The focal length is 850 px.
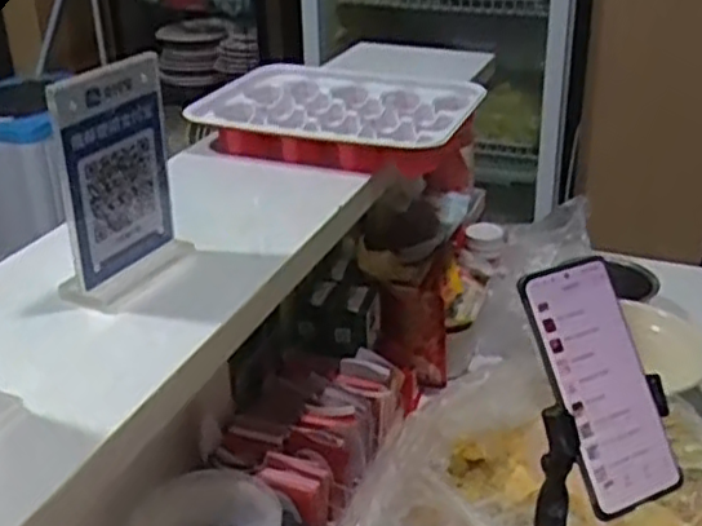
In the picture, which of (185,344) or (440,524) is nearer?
(185,344)

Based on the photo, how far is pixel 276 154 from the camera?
84.9 cm

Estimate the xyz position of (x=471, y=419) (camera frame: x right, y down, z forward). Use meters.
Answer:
(0.119, 0.155, 0.845)

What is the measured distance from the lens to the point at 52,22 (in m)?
2.383

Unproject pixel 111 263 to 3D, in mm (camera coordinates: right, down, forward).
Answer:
(-173, 0, 620)

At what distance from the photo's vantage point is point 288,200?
0.725m

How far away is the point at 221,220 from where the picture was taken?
713 mm

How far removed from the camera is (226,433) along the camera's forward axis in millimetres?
810

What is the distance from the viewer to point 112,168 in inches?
23.64

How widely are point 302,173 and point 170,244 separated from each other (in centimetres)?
15.2

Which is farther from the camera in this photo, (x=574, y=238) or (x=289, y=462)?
(x=574, y=238)

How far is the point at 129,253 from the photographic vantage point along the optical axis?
0.640m

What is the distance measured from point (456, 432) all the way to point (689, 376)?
14.83 inches

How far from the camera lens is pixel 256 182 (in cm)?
76.7

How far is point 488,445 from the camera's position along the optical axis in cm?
85.6

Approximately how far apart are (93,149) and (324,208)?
22.4 cm

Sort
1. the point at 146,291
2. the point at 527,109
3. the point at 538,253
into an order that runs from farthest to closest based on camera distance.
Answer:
the point at 527,109 > the point at 538,253 > the point at 146,291

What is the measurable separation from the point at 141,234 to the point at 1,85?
1992 mm

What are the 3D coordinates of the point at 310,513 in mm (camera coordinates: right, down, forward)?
(-35, 216, 740)

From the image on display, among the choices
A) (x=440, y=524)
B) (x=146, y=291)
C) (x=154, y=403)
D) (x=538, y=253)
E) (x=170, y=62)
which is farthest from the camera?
(x=170, y=62)

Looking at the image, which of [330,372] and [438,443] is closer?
[438,443]

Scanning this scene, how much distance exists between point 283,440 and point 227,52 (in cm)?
164.2

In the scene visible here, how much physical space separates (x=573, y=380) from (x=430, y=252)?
533mm
